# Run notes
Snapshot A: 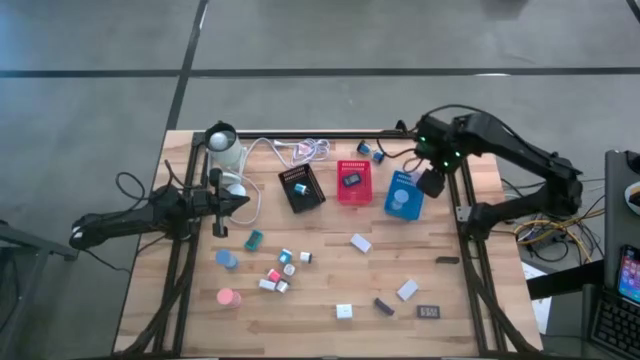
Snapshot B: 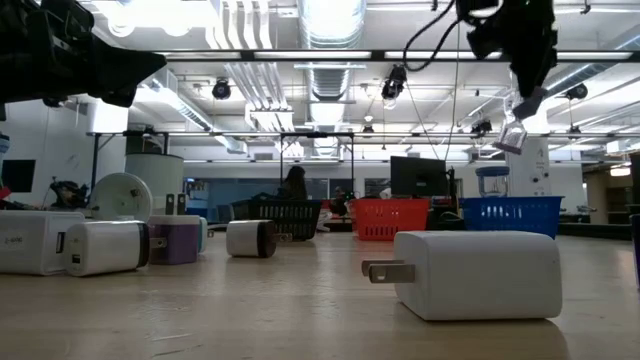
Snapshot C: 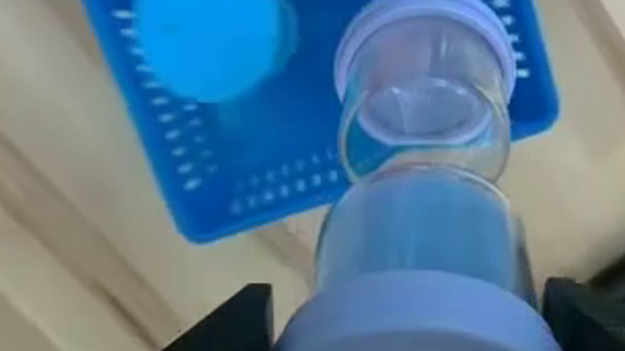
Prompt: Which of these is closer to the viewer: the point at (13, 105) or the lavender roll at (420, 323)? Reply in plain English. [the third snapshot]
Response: the lavender roll at (420, 323)

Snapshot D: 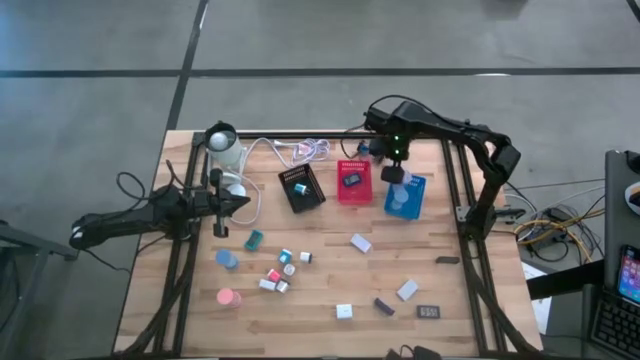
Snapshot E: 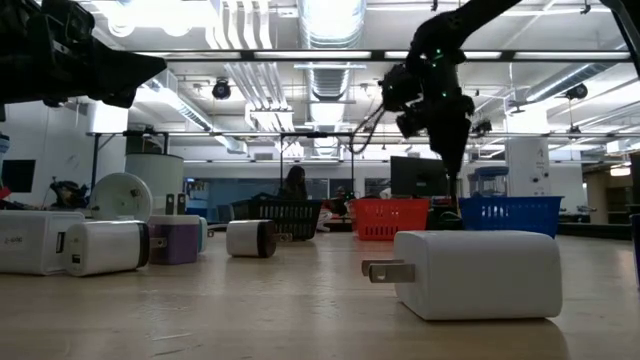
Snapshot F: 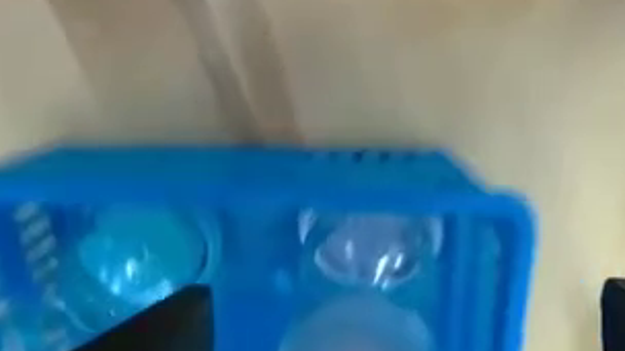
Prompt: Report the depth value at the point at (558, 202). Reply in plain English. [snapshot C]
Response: 31.5 centimeters from the camera.

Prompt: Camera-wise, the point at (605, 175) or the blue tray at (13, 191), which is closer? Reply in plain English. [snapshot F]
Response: Should be the blue tray at (13, 191).

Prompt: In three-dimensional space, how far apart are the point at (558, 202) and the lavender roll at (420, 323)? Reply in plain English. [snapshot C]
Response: About 25.5 centimeters, straight-line.

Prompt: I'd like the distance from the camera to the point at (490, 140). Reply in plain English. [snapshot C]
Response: The depth is 13.3 centimeters.

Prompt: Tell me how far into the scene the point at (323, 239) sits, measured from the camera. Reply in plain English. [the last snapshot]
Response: The point at (323, 239) sits about 20.3 centimeters away.

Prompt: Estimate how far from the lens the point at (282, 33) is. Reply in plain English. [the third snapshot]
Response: It's about 23.4 centimeters away.

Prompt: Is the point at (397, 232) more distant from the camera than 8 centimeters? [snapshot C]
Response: Yes.

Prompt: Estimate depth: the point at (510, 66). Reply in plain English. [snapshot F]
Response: I'd estimate 18.6 centimeters.

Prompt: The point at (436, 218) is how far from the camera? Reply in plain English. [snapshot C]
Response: It's about 10.3 centimeters away.

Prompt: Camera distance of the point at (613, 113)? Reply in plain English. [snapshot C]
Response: I'd say 30.5 centimeters.

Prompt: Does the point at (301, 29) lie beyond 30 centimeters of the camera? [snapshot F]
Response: No.

